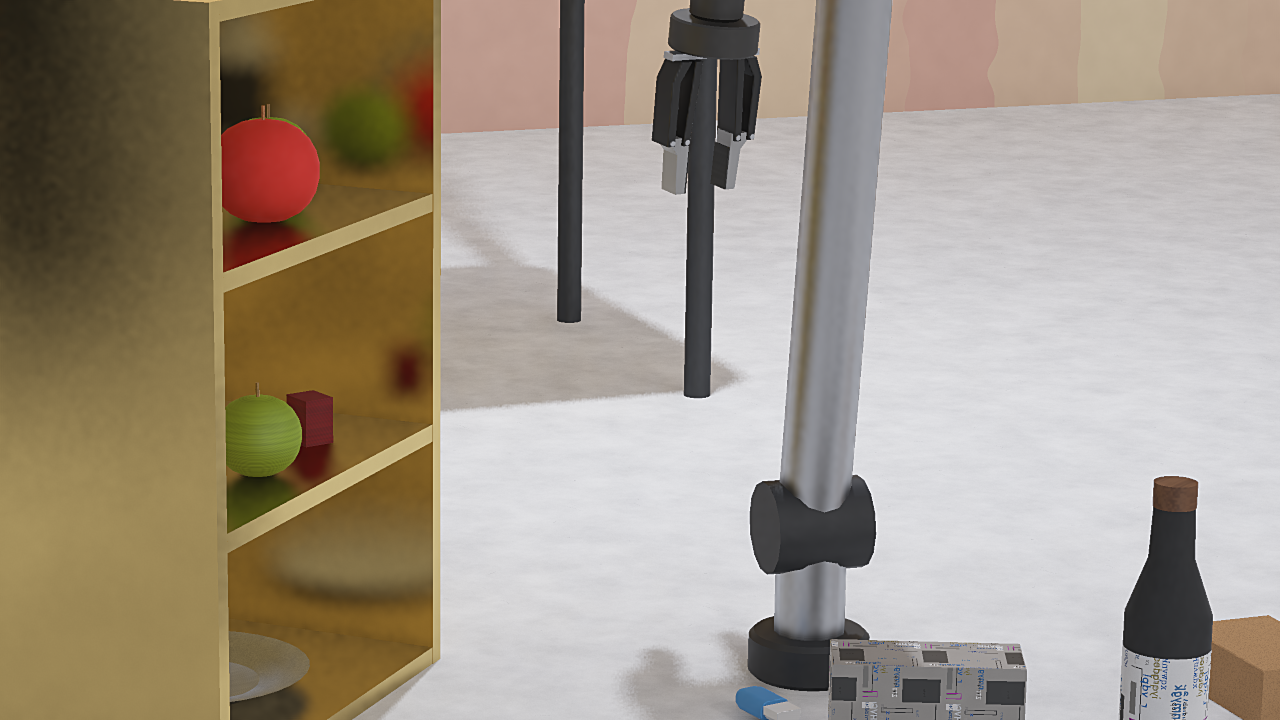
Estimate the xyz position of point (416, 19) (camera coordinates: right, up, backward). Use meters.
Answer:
(-0.166, 0.252, -2.338)

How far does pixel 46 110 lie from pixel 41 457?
0.238m

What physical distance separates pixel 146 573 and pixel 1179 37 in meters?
3.593

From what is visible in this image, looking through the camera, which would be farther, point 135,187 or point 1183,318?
point 1183,318

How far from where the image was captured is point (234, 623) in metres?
2.495

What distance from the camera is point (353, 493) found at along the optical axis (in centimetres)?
244.2

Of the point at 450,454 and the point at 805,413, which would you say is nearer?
the point at 805,413

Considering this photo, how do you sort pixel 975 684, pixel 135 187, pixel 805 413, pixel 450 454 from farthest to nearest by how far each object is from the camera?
pixel 450 454 > pixel 805 413 > pixel 975 684 > pixel 135 187

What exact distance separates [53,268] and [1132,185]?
2.731 m

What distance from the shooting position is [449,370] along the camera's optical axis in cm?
339.9

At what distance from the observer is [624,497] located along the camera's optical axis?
2919 millimetres

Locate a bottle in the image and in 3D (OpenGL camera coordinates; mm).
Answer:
[1168, 617], at (355, -173, -2120)

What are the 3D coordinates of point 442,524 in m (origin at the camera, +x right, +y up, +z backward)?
(-0.177, -0.147, -2.823)

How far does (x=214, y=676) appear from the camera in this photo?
2.120 metres

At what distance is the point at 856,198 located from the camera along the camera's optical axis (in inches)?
90.38

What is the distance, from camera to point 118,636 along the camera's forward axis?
214.2 centimetres

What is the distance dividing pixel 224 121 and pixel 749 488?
74.9 cm

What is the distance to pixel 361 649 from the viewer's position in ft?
7.996
